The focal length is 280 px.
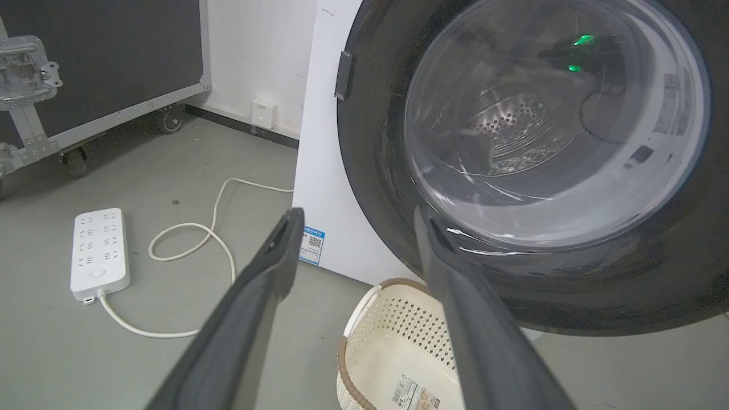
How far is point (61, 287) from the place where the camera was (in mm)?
528

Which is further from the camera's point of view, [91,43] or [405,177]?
[91,43]

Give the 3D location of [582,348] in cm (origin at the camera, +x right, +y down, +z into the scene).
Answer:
(55.6, 38.1, 67.8)

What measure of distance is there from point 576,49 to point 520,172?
0.186 meters

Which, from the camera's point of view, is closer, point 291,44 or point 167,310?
point 167,310

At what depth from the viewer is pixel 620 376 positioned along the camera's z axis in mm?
635

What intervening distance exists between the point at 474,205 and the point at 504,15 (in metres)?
0.278

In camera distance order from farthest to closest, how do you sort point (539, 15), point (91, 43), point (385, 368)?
point (91, 43) → point (385, 368) → point (539, 15)

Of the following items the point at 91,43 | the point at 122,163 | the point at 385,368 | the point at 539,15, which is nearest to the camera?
the point at 539,15

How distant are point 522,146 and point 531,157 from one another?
0.075ft

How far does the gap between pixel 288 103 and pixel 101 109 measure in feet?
1.847

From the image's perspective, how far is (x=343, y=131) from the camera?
436 mm

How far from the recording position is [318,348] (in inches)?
21.59

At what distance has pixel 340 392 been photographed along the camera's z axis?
1.405ft

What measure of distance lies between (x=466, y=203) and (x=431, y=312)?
22.7 cm

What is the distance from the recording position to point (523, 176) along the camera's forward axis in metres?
0.454

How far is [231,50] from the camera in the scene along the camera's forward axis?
40.27 inches

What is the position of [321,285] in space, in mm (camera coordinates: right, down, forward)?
(-96, 207, 662)

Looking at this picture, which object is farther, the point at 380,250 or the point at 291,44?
the point at 291,44

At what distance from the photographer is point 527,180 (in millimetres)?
452

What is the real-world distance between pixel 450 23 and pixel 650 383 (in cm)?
95.0

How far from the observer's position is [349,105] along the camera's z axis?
1.345 feet

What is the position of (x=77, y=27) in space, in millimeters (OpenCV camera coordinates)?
(-643, -388, 587)
